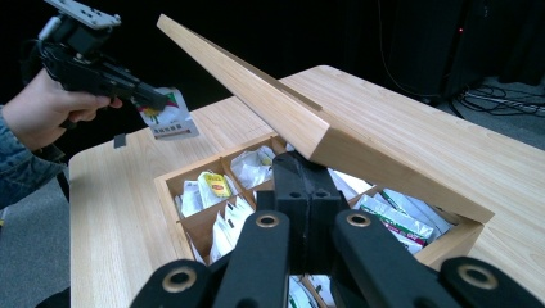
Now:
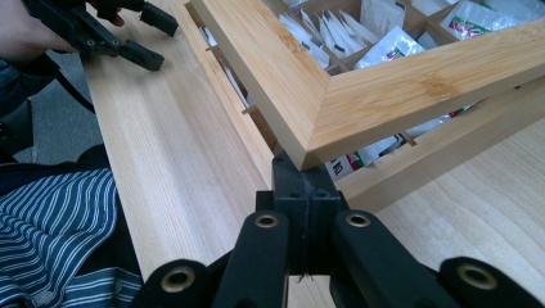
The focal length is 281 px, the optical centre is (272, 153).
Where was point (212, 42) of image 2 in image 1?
[184, 212]
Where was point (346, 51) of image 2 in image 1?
hidden
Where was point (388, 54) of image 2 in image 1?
hidden
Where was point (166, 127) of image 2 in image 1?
[134, 281]
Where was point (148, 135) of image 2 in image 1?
[116, 289]
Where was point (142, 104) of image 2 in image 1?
[116, 256]
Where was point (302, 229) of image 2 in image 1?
on the gripper
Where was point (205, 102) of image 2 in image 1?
[173, 256]
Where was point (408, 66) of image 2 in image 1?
hidden
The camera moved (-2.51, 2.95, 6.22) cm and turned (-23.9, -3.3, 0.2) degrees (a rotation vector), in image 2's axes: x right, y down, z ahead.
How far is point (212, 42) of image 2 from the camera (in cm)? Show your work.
In image 1: (184, 212)
Lens distortion: small
Without the rotation = (184, 212) rotated by (23.9, 3.3, -0.2) degrees = (202, 93)
Parallax in y = 93 − 42 = 51 px
Pixels from centre = 93 − 153 = -60 px
Depth = (focal length × move down − pixels from centre × move ahead) / parallax = (281 × 2.95 − (-60) × 6.22) / 51 = (828.95 − (-373.2)) / 51 = 1202.15 / 51 = 23.6 cm
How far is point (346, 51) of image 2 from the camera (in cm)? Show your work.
In image 1: hidden, so can't triangulate
Estimated depth ≈ 19.1 cm
